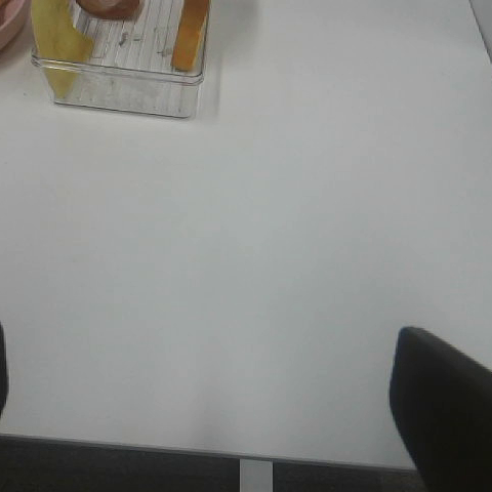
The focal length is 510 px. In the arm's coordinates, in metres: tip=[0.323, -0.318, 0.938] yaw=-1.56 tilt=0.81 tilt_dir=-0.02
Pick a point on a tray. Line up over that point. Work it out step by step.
Tray: at (122, 86)
Where the gripper would land: (182, 430)
Gap right in the image ≈ -0.050 m
Gap up in the image ≈ 0.250 m
Image right, in the arm's axes = (cos(yaw), sin(yaw)) = (cos(-1.56), sin(-1.56)) = (0.011, -1.000)
Image up, in the arm's axes = (-sin(yaw), cos(yaw)) = (1.000, 0.011)
Move = gap right × image right + gap up × image up = -0.050 × (0.011, -1.000) + 0.250 × (1.000, 0.011) = (0.249, 0.053) m
Target = tip + move = (0.323, -0.318) + (0.249, 0.053) = (0.572, -0.265) m
Length of the move = √(0.249² + 0.053²) = 0.255 m
Lined up before the move (within 0.02 m)? 0.255 ≥ 0.02, so no
